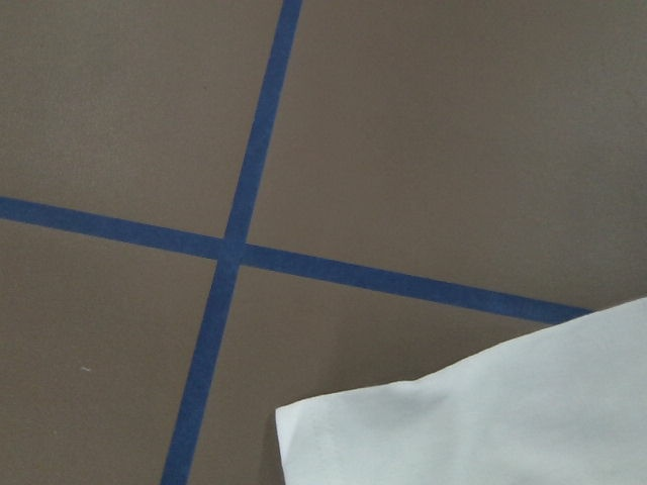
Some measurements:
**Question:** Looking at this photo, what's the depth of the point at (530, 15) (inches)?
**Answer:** The camera is 10 in from the point at (530, 15).

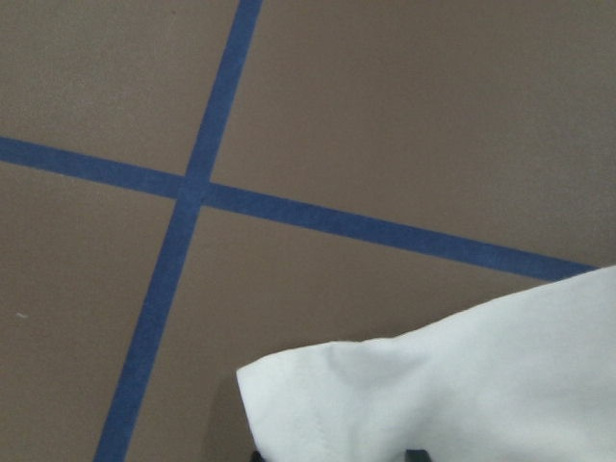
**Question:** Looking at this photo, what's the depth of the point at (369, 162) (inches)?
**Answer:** The camera is 7 in from the point at (369, 162).

